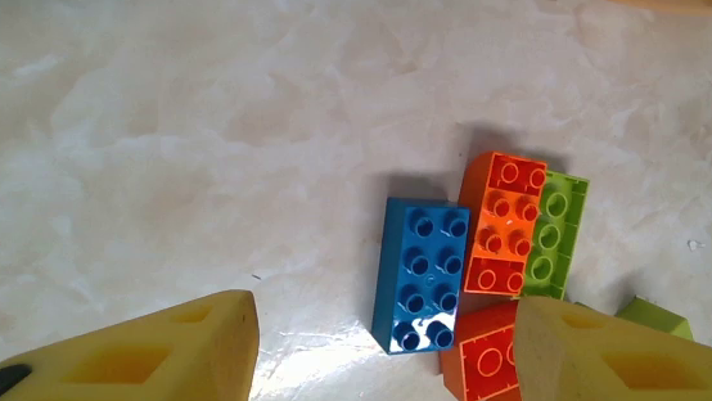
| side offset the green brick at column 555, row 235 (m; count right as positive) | +0.084 |
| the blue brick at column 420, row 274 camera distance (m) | 0.208 |
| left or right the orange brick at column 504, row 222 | right |
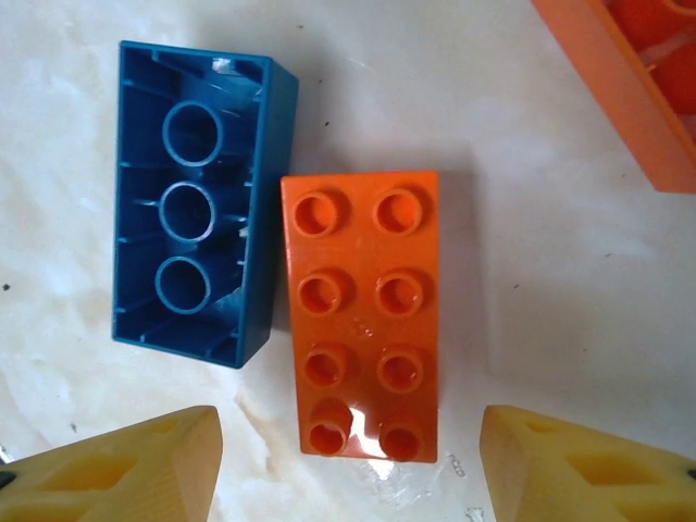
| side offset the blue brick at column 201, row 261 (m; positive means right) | -0.032 |
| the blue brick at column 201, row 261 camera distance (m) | 0.091 |
